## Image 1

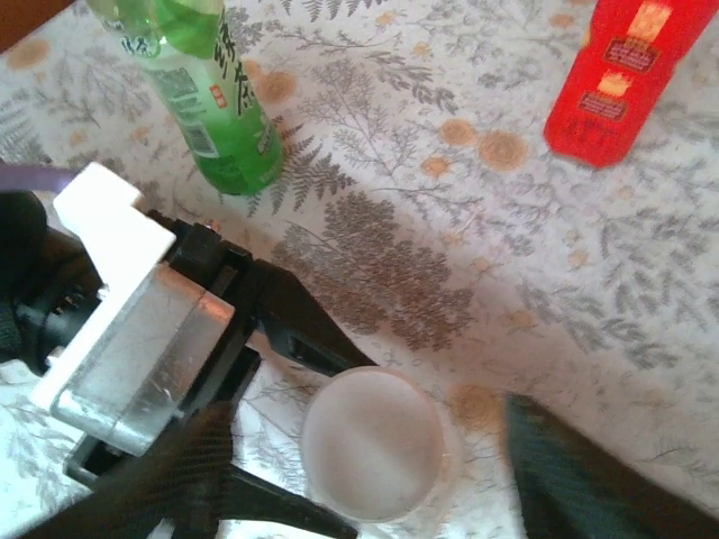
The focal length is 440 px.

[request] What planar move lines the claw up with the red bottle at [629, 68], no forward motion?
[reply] Right: 6 in / up: 3 in
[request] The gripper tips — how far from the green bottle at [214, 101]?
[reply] 10 in
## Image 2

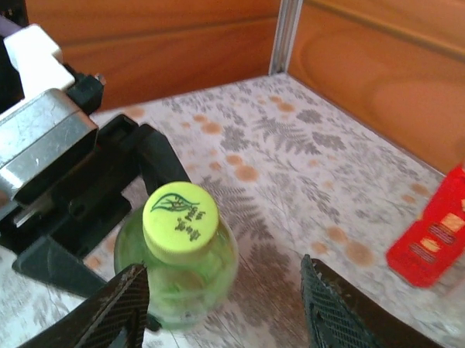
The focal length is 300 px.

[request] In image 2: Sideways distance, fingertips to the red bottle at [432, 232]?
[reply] Right: 9 in
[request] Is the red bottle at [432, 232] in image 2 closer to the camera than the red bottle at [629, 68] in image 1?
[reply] Nope
